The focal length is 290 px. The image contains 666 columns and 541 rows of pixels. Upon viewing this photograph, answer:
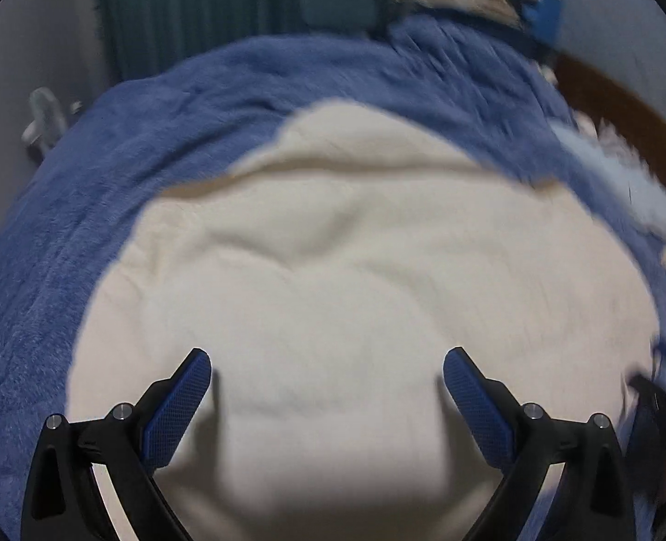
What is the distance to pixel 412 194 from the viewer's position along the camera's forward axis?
188 millimetres

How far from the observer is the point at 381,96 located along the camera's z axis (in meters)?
0.530

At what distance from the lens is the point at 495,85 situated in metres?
0.543

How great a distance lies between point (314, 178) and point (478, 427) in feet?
0.598

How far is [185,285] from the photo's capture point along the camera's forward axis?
0.157 meters

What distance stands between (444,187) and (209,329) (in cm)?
18.2

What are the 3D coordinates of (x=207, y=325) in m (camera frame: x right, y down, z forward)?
(-0.067, 0.030, 0.141)

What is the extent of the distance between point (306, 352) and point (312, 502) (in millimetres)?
75

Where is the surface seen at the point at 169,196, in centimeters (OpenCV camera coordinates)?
(-14.4, -6.6, 21.5)

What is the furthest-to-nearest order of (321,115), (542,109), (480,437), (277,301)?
(542,109)
(321,115)
(277,301)
(480,437)

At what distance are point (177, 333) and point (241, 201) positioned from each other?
97mm

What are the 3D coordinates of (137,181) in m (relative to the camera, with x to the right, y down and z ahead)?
(-0.281, -0.128, 0.326)

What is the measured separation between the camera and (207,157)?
37.2cm

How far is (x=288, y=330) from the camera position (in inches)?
5.38

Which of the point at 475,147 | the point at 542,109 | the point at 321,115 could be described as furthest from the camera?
the point at 542,109

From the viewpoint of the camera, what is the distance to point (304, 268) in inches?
6.20

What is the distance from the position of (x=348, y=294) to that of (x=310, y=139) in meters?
0.157

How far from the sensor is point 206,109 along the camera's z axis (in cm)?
40.1

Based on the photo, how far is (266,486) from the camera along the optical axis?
10.2 centimetres

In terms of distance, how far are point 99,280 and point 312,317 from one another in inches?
10.28

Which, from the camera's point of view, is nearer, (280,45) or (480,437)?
(480,437)

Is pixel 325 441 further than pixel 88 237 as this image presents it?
No

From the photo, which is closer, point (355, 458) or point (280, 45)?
point (355, 458)
